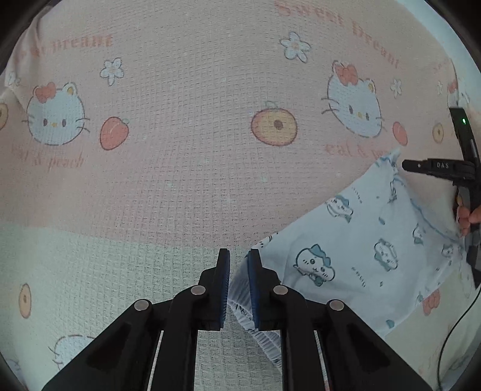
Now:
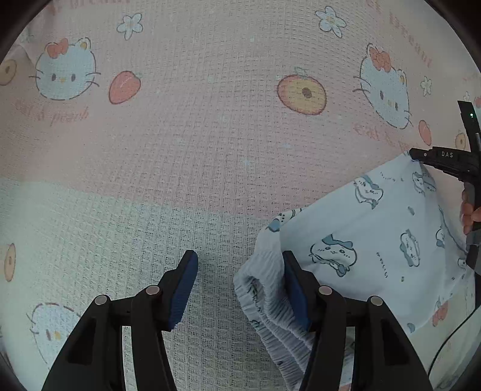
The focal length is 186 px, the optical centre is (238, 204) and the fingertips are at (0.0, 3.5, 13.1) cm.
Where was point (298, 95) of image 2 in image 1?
[270, 128]
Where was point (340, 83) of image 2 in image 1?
[309, 108]
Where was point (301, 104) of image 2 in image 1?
[274, 137]
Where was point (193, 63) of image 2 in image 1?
[174, 107]
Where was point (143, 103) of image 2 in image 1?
[133, 149]
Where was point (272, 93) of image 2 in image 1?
[247, 130]
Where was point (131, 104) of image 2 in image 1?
[122, 150]
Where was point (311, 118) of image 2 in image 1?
[284, 148]
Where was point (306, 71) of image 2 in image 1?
[276, 103]
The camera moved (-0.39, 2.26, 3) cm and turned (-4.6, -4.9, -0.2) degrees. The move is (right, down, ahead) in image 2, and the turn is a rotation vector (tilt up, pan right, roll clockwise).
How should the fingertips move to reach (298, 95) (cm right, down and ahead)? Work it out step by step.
Same point in image 1: (270, 128)
Lens distortion: too large to triangulate
Estimated depth: about 19.2 cm
Right of the camera: about 7.3 cm
Down from the camera: about -13.4 cm
From the fingertips = (right, down, depth) - fingertips = (7.3, -13.4, 19.2) - (0.0, 3.5, 13.1) = (7.3, -16.9, 6.1) cm
Between the fingers? no
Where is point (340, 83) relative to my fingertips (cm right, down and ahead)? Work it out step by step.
Same point in image 1: (309, 108)
Lens distortion: too large to triangulate
Estimated depth: about 18.9 cm
Right of the camera: about 14.2 cm
Down from the camera: about -16.9 cm
From the fingertips = (right, down, depth) - fingertips = (14.2, -16.9, 18.9) - (0.0, 3.5, 13.1) = (14.2, -20.4, 5.8) cm
Between the fingers? no
